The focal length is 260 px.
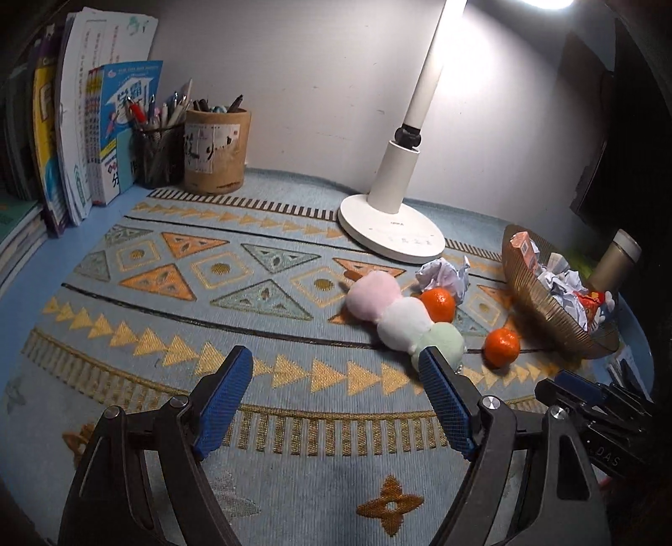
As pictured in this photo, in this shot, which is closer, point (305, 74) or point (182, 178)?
point (305, 74)

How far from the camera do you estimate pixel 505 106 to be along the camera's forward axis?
293mm

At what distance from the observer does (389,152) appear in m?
0.308

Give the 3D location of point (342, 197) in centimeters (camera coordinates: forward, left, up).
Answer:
(40.0, -1.6, 13.4)

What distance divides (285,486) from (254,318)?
0.414 ft

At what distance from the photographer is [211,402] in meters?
0.072

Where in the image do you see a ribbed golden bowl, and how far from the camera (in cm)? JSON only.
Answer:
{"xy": [542, 311], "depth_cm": 21.6}

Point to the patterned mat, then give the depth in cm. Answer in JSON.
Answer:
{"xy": [210, 294], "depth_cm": 20.1}

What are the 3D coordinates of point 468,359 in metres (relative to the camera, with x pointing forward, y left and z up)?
(0.211, -0.127, -0.075)

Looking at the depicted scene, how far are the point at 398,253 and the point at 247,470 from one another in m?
0.257

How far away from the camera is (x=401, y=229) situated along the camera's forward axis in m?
0.331

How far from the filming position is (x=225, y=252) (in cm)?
24.4

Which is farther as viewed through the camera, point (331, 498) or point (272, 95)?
point (272, 95)

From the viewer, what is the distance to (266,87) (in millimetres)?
298

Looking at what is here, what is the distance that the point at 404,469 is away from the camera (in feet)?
0.425

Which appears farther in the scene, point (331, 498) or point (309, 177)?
point (309, 177)

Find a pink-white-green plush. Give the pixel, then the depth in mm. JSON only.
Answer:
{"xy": [403, 315], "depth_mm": 197}

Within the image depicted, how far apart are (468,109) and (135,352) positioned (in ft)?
1.714

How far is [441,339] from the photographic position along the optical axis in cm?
18.3

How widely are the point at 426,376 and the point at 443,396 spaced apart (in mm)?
20
